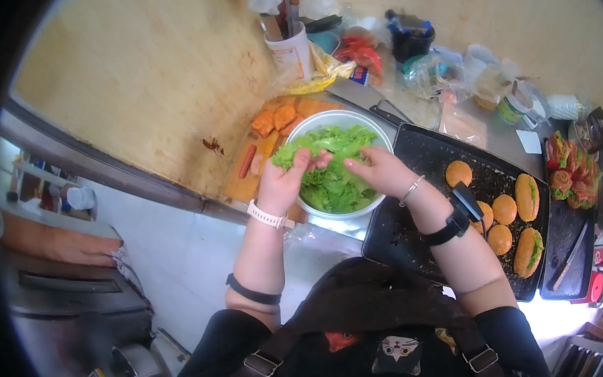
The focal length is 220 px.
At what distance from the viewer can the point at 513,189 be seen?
1.450ft

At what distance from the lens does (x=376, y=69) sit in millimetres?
610

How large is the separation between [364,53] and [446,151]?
0.398 meters

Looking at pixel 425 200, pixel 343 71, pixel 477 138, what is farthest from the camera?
pixel 343 71

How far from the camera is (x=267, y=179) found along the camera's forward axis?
310 millimetres

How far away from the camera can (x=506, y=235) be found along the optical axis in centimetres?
38.2

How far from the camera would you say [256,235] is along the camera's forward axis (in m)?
0.325

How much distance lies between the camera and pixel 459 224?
250 millimetres

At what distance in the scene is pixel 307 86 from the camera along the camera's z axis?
2.250 ft

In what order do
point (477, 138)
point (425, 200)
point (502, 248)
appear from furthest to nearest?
1. point (477, 138)
2. point (502, 248)
3. point (425, 200)

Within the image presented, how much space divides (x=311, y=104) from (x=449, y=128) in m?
0.436

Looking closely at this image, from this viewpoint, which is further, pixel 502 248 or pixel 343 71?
pixel 343 71

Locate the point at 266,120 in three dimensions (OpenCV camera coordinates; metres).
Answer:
(-0.115, -0.214, 0.678)

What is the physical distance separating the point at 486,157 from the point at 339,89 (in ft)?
2.087

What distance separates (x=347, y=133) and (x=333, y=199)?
0.529ft

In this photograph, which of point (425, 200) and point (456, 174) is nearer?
point (425, 200)

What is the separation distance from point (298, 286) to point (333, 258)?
28.1 cm

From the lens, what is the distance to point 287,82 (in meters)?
0.632

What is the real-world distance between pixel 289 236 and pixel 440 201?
1128 mm

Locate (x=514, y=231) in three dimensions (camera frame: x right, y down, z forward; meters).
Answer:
(0.625, 0.124, 0.418)

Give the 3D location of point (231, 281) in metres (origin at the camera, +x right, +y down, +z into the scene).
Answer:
(-0.123, 0.156, 0.343)

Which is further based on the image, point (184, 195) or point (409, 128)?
point (409, 128)

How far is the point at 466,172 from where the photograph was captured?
468 millimetres
